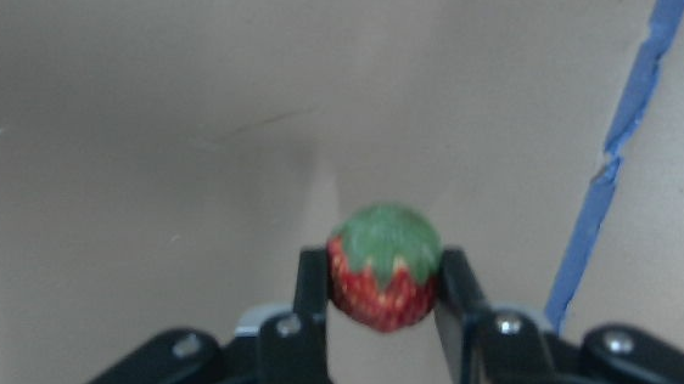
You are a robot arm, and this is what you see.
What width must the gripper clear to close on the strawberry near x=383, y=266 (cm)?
It's about 2.7 cm across.
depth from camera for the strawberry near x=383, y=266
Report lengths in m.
The strawberry near x=383, y=266 sits about 0.139 m away.
